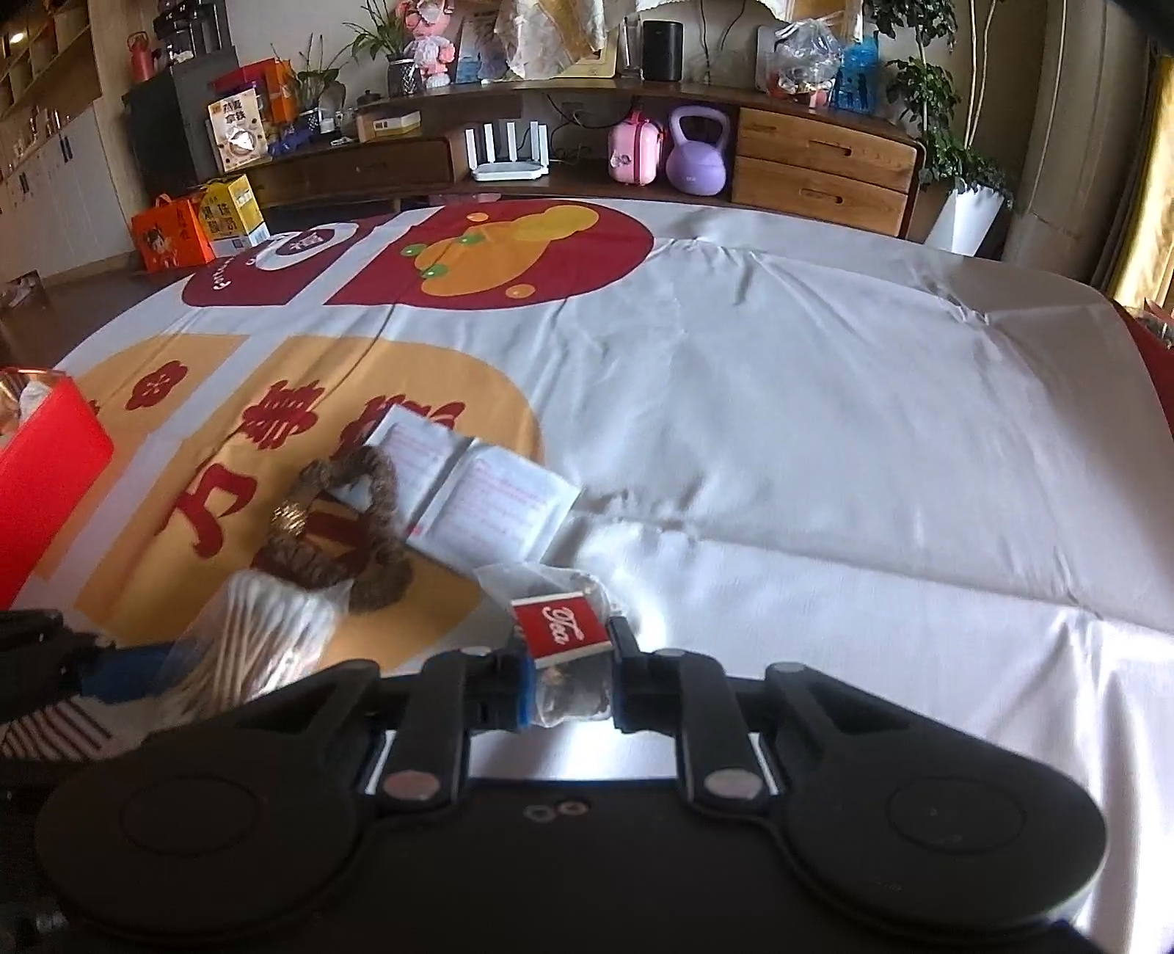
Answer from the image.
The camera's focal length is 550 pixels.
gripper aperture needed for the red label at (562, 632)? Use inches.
0.7 inches
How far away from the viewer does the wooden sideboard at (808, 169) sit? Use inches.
46.5 inches
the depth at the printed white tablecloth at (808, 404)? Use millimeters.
258 millimeters
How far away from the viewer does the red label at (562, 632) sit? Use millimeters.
122 millimeters
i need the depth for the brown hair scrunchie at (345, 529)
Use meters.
0.208 meters
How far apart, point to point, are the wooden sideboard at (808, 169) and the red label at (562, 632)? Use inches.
60.6 inches
